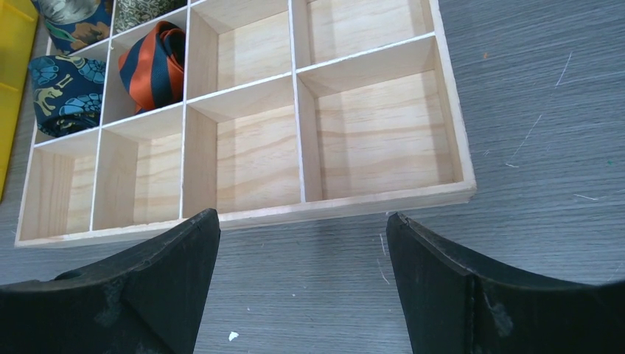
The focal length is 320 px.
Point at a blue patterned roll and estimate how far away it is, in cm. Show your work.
Location: (68, 77)
Opposite edges: (67, 56), (67, 134)
Size in the image = 134 - 56 = 78 px
Physical size ≈ 8.3 cm
Distance = focal length × physical size / size in the image = 320 × 8.3 / 78 = 34.1 cm
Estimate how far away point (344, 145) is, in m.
0.274
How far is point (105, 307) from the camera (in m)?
0.067
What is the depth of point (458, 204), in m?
0.236
